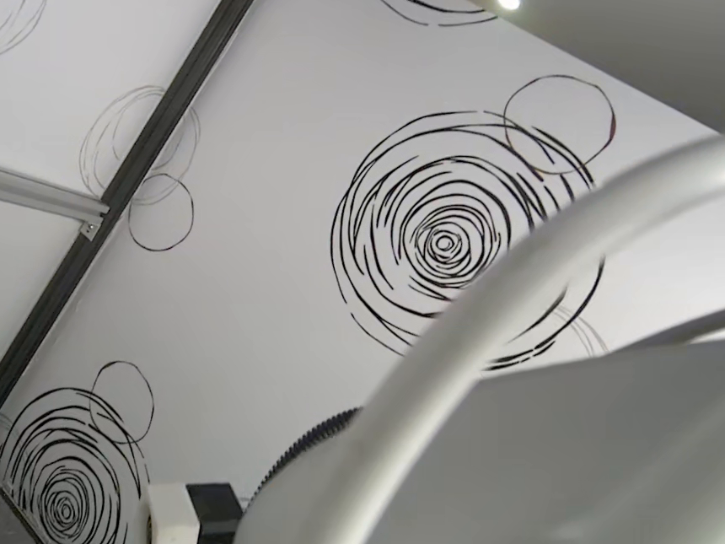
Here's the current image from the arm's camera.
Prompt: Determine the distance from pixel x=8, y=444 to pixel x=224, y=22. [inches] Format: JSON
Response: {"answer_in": 28.9}

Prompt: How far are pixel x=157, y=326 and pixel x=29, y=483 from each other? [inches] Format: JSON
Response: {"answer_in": 13.1}

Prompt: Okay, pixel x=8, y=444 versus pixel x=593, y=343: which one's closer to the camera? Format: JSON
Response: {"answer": "pixel x=593, y=343"}

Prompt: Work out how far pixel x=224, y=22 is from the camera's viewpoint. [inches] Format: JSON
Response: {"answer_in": 32.2}

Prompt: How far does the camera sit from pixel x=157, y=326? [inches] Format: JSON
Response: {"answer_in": 32.4}

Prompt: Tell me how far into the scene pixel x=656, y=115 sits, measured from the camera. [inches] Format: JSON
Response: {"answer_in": 28.6}

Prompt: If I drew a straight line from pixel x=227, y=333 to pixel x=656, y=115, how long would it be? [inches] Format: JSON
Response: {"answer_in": 23.2}

